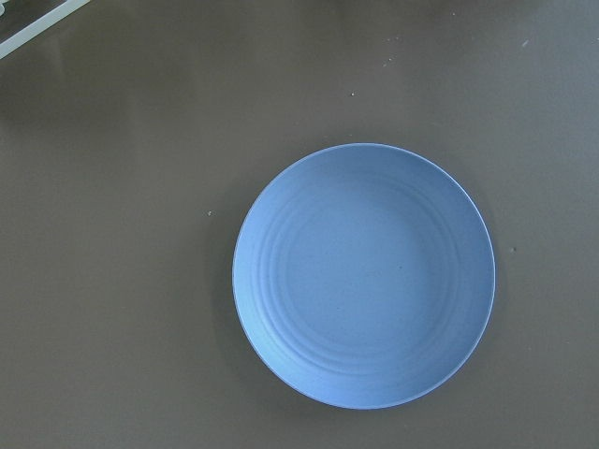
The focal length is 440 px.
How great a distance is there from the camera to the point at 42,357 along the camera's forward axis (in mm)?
378

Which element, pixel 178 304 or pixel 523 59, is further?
pixel 523 59

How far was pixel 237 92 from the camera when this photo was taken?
1.308 feet

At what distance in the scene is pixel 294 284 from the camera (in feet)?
1.277

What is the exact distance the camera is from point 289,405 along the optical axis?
0.387 metres

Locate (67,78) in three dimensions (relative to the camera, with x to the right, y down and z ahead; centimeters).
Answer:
(-20.9, -13.4, 39.1)

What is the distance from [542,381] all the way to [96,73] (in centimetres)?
49.4

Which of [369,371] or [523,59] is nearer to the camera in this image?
[369,371]

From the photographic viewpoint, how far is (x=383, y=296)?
1.289ft

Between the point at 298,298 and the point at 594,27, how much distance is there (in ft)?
1.270

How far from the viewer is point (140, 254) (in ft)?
1.270

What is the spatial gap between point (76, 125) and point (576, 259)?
18.69 inches

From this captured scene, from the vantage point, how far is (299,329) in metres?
0.385

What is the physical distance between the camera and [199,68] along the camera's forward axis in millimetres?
398

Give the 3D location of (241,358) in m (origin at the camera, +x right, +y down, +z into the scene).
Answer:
(-0.052, 0.117, 0.387)

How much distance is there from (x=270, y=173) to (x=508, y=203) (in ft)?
0.733

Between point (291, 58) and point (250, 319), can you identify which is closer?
point (250, 319)

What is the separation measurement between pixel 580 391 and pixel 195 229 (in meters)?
0.384

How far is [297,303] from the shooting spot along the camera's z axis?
388 millimetres

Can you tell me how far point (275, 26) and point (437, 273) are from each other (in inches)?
10.69

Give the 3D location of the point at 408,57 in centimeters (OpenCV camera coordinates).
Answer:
(10.2, -15.9, 40.8)
